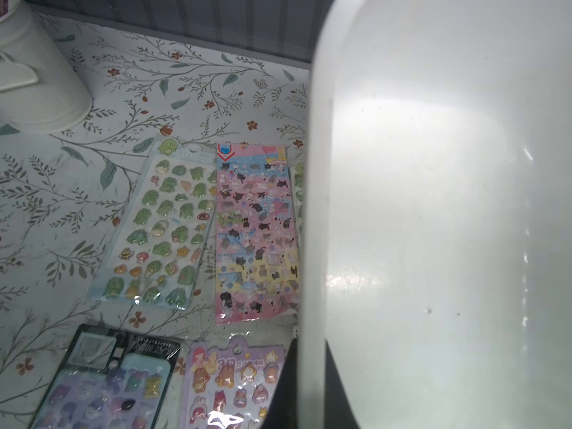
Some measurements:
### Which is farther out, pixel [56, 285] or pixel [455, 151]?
Pixel [56, 285]

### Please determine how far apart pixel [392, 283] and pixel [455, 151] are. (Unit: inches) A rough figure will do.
Around 3 inches

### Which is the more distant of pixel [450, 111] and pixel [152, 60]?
Pixel [152, 60]

